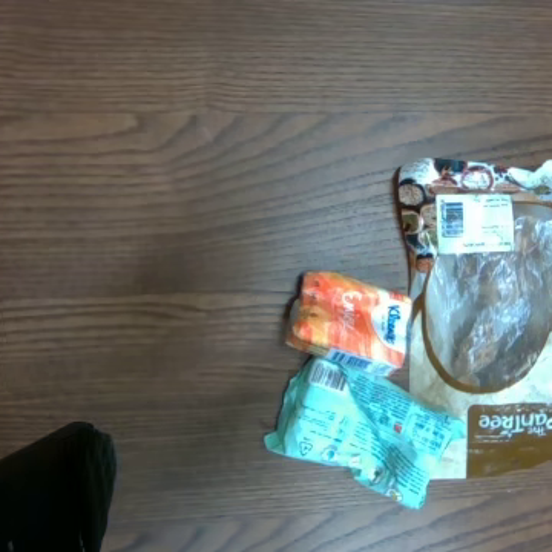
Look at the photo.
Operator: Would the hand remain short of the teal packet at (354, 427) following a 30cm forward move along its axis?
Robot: No.
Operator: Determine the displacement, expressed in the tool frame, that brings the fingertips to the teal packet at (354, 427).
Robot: Right: 0.6cm, down: 16.7cm and forward: 18.7cm.
